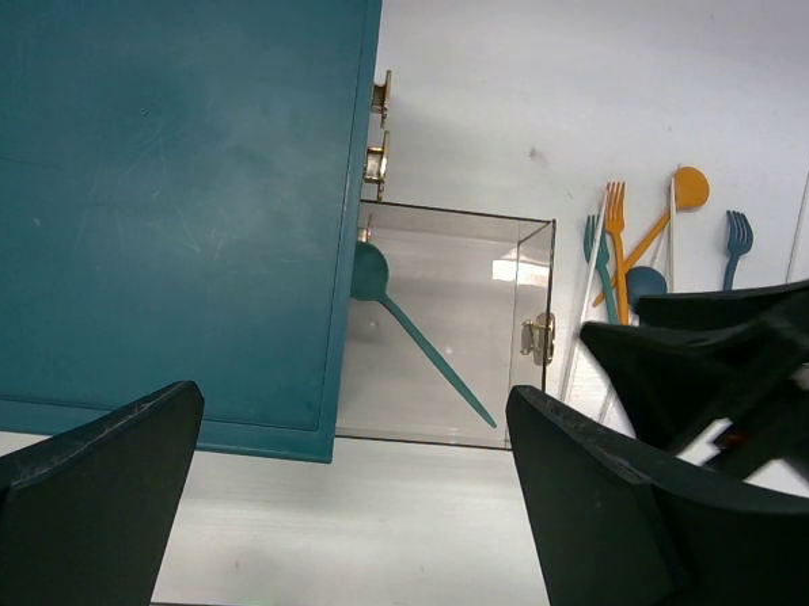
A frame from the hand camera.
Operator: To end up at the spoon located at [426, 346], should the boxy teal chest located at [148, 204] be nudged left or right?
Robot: right
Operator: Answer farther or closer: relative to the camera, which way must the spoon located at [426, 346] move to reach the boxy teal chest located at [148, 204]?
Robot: closer
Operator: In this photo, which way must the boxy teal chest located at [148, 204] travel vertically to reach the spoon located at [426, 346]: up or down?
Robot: down
